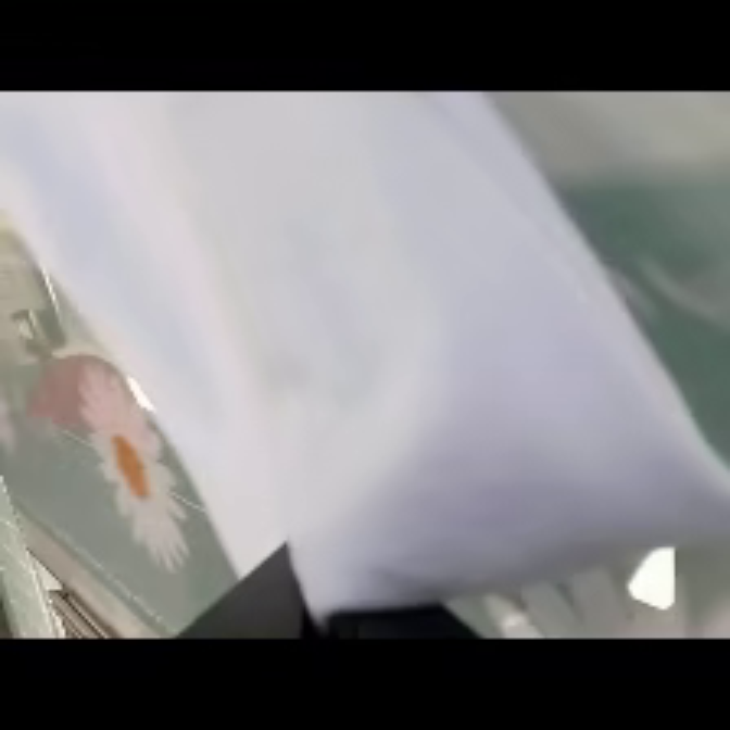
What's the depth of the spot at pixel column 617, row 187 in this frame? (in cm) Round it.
Close to 14 cm.
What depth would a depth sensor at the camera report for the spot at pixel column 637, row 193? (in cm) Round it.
Around 14 cm.
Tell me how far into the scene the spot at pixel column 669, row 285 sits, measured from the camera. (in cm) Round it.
It's 14 cm away.
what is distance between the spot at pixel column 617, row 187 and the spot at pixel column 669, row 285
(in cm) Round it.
My estimate is 2 cm.
